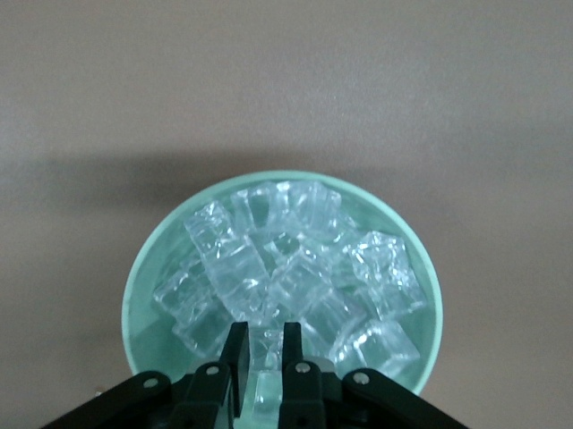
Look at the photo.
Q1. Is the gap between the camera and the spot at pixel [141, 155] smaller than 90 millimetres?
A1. Nope.

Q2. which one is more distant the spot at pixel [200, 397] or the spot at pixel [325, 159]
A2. The spot at pixel [325, 159].

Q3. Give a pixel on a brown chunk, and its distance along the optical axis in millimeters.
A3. Can't see any brown chunk.

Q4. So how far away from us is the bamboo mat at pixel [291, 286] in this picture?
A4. Bamboo mat not visible.

